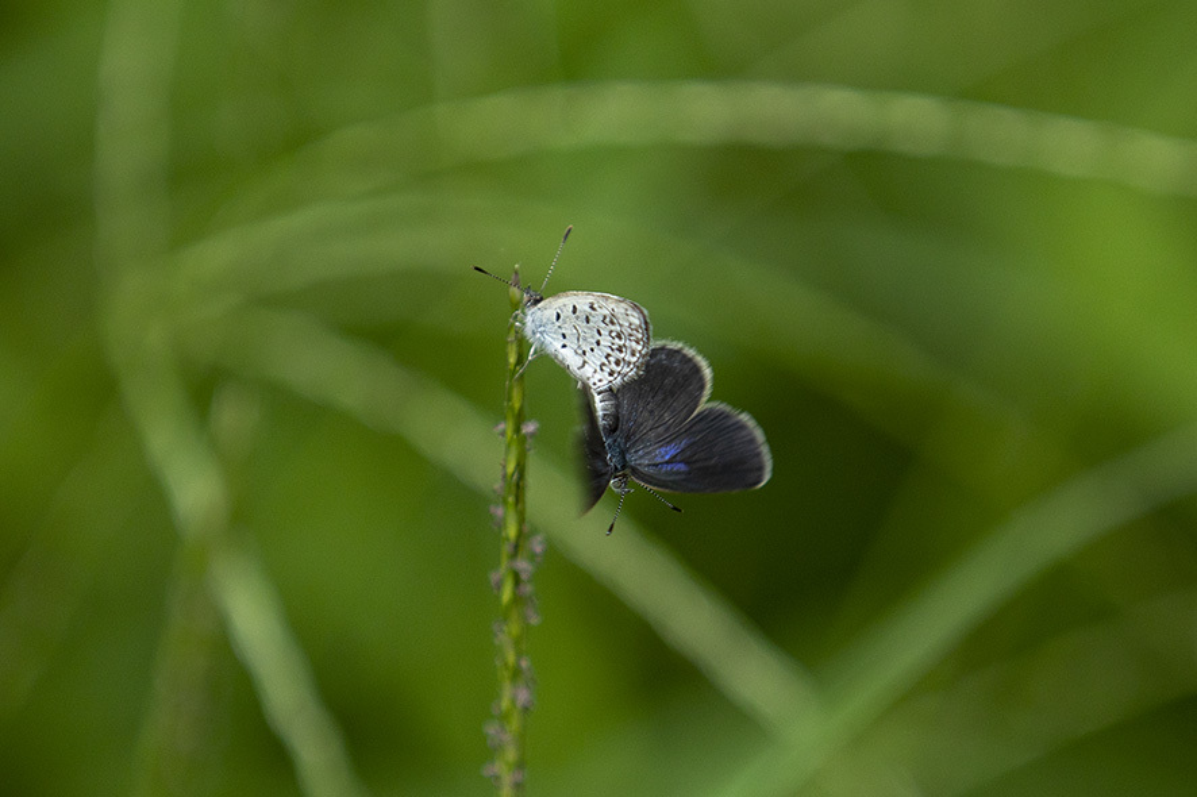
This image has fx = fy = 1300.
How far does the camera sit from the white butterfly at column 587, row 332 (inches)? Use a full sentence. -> The camera sees the white butterfly at column 587, row 332 at a depth of 4.3 inches.
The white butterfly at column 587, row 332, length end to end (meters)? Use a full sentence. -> The longest visible dimension of the white butterfly at column 587, row 332 is 0.016 meters.
